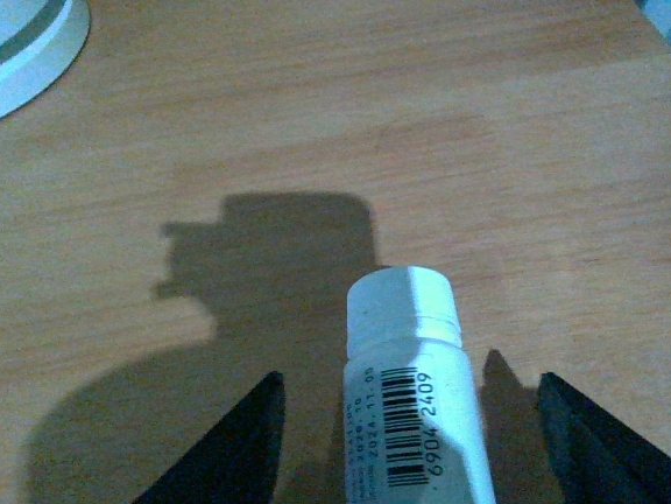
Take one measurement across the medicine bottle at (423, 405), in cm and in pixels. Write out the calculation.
Physical size ≈ 2.8 cm
Endpoints: (344, 410), (476, 402)
Apparent size = √((476 - 344)² + (410 - 402)²) = 132 px
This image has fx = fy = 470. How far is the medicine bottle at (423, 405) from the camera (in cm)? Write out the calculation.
Depth = focal length × physical size / apparent size = 470 × 2.8 / 132 = 10.0 cm
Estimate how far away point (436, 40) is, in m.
0.20
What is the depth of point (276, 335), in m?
0.14
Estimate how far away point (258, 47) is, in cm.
20.8
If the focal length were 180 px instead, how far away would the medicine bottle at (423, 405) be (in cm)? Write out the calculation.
Depth = focal length × physical size / apparent size = 180 × 2.8 / 132 = 3.8 cm
